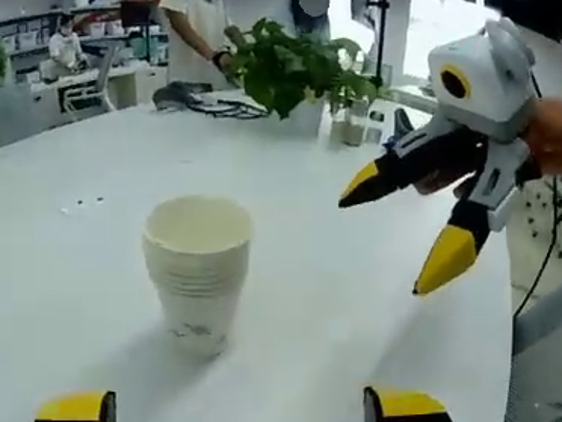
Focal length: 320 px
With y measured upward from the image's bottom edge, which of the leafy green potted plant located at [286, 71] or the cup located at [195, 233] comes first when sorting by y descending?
the leafy green potted plant
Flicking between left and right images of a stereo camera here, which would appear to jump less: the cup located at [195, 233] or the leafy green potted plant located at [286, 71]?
the leafy green potted plant
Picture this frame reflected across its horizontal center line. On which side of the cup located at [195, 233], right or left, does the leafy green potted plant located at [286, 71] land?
right
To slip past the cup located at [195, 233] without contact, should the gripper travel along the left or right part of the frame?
right
